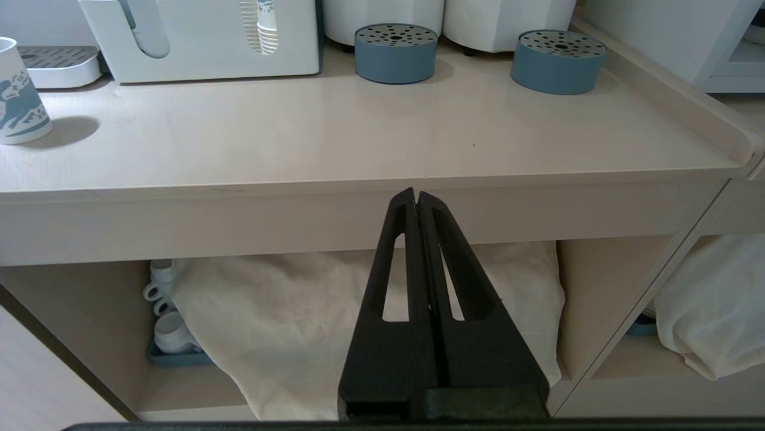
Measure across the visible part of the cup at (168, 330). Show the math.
True size ≈ 7.7 cm
Edge pixels: (160, 317), (183, 353)
Size in the image = √((183 − 160)² + (353 − 317)²) = 43 px
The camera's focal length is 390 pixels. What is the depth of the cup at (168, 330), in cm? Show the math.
Depth = focal length × true size / size in the image = 390 × 7.7 / 43 = 69.8 cm
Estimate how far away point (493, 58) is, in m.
0.618
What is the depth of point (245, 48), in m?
0.511
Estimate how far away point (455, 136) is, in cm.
42.7
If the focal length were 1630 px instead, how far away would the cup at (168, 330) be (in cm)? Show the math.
Depth = focal length × true size / size in the image = 1630 × 7.7 / 43 = 291.9 cm
